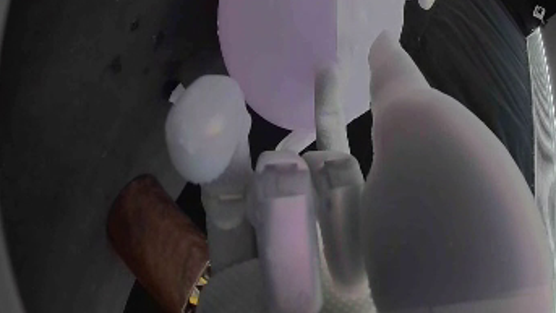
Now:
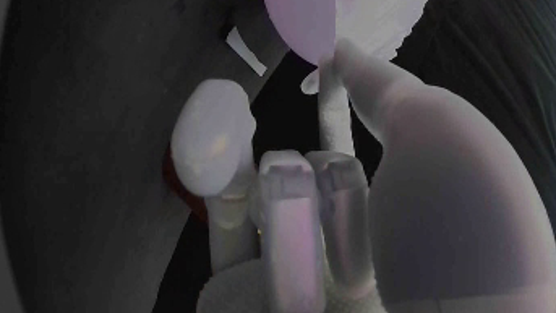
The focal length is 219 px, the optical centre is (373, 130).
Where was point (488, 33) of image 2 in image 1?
[453, 79]
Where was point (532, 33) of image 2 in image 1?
[496, 76]
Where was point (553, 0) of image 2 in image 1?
[516, 43]
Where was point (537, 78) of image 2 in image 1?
[501, 120]
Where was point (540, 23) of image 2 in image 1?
[504, 66]
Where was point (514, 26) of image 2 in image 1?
[478, 71]
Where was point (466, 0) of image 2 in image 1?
[431, 47]
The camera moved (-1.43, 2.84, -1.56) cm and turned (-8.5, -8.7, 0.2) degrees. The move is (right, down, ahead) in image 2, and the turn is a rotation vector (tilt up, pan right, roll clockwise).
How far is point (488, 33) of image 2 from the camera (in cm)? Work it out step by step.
Match in image 1: (453, 79)
Lens distortion: too large to triangulate
Estimated depth ≈ 104.5 cm
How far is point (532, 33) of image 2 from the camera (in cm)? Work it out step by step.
Match in image 1: (496, 76)
Lens distortion: too large to triangulate
Estimated depth ≈ 123.6 cm
